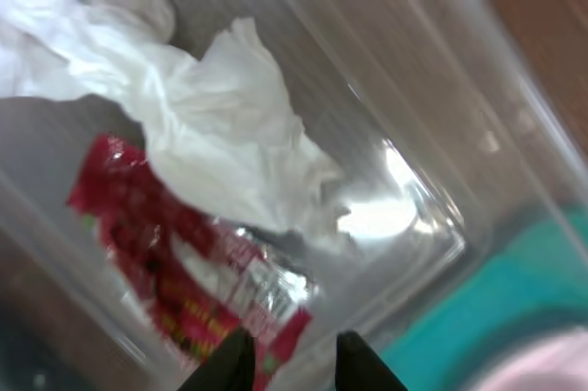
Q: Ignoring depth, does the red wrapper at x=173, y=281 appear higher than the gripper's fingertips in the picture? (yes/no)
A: Yes.
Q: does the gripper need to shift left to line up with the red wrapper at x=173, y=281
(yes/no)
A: Yes.
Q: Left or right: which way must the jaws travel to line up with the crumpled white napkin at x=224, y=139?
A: left
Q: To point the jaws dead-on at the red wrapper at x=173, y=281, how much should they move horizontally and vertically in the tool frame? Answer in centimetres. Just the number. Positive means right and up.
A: (-5.8, -3.8)
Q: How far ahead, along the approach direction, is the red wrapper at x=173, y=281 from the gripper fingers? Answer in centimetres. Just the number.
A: 7.8
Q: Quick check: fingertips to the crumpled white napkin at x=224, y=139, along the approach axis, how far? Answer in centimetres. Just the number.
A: 9.0
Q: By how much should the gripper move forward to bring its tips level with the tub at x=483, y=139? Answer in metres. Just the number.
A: 0.127
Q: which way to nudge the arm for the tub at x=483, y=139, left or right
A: right
